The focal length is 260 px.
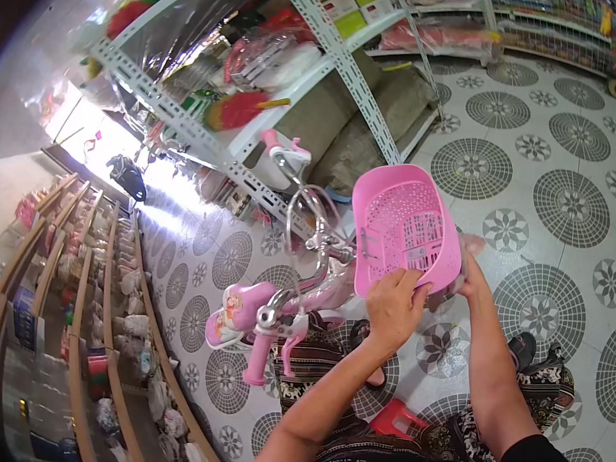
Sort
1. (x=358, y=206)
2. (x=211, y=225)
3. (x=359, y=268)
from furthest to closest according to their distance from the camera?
(x=211, y=225)
(x=358, y=206)
(x=359, y=268)

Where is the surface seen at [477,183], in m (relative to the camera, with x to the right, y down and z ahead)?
(0.700, -0.218, 0.895)

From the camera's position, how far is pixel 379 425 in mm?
484

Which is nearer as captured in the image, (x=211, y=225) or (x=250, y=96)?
(x=250, y=96)

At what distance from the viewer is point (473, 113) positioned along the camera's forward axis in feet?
3.57

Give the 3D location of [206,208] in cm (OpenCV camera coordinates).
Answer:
(-97.9, -22.5, 231.3)

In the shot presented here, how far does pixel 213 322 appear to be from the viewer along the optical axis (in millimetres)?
802

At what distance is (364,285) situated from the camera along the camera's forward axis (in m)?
0.44

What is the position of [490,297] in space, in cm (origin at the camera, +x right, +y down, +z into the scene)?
(34.0, 12.1, 37.7)

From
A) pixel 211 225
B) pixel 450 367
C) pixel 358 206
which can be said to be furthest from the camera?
pixel 211 225

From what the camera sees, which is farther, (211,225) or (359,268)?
(211,225)

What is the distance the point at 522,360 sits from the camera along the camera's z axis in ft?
1.57

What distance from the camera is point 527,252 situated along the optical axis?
65.2 cm

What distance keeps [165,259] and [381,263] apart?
234.9cm

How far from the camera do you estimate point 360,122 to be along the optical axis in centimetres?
94.6

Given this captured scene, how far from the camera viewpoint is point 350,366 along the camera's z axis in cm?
31.7

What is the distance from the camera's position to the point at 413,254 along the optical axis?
1.707 feet

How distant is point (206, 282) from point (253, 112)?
1.26 metres

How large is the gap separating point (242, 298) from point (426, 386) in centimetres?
64.4

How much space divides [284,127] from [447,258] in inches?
25.70

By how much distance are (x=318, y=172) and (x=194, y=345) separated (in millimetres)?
1277

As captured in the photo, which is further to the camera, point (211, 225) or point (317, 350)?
point (211, 225)

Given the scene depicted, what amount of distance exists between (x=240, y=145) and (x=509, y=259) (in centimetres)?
93.4
